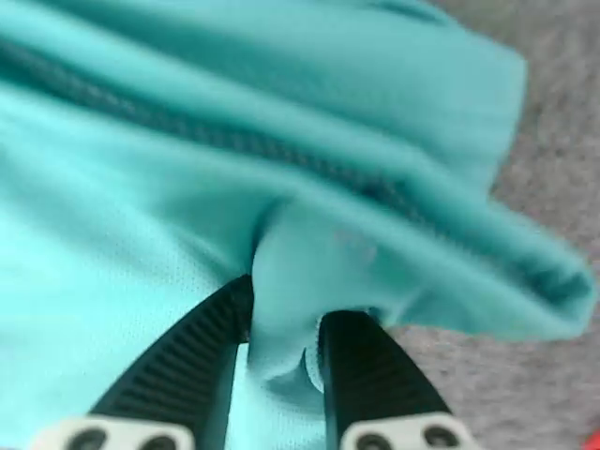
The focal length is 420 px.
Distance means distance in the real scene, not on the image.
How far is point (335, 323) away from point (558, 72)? ~8.2 centimeters.
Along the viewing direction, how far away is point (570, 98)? ~10.4 centimeters.
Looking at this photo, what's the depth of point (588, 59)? ~10.0 centimeters.
